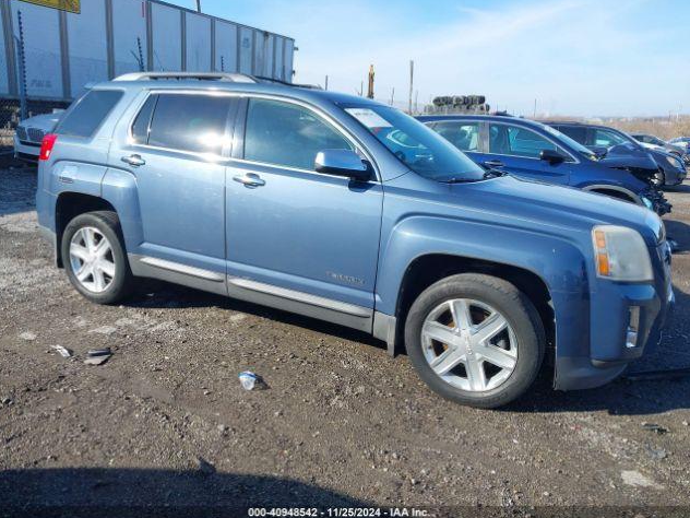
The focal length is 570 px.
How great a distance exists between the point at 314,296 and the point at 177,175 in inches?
54.5

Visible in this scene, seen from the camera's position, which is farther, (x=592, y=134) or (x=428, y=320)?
(x=592, y=134)

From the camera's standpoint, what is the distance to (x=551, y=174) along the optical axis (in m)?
7.47

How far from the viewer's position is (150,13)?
1712 cm

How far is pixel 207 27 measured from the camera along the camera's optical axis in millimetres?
19513

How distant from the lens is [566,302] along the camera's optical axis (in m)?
3.06

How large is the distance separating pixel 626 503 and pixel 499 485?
0.57 metres

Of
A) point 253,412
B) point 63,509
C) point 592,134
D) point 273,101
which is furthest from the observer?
point 592,134

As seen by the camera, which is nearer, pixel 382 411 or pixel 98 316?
pixel 382 411

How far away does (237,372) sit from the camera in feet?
12.1

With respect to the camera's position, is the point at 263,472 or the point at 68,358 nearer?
the point at 263,472

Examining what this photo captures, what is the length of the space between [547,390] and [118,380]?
2.70 m

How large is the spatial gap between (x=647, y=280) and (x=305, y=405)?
6.75ft

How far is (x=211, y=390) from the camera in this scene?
3432 millimetres

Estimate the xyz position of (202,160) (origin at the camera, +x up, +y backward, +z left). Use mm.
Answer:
(712, -4088, 1026)

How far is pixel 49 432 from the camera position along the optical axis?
290 centimetres

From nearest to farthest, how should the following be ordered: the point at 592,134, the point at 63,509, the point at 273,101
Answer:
the point at 63,509 < the point at 273,101 < the point at 592,134

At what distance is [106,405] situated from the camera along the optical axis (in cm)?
318

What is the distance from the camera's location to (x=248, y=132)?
13.2 feet

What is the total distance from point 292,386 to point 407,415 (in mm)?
745

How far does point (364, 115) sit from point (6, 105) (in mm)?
14146

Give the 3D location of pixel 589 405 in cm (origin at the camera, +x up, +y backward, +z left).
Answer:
(-91, -351, -150)

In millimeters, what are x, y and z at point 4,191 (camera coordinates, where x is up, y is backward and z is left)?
(1121, -9460, 5676)
